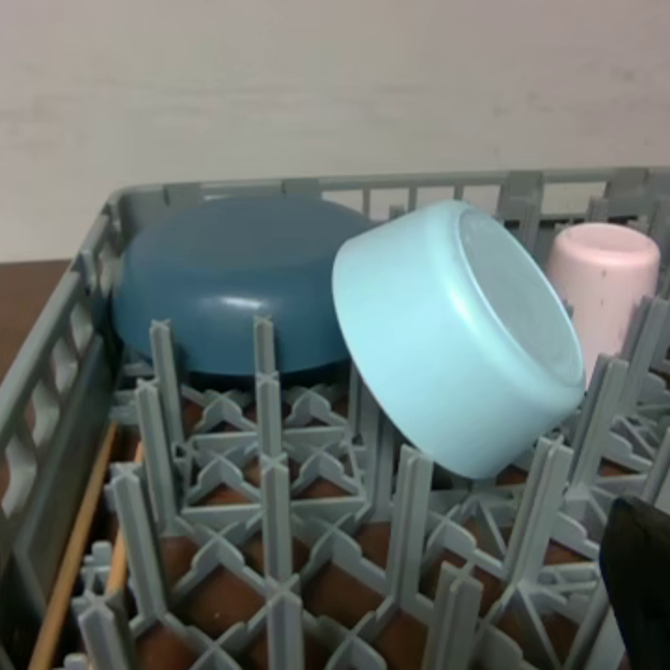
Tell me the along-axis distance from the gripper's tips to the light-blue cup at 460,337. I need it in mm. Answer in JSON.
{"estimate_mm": 115}
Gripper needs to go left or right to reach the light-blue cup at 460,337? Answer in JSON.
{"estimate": "right"}
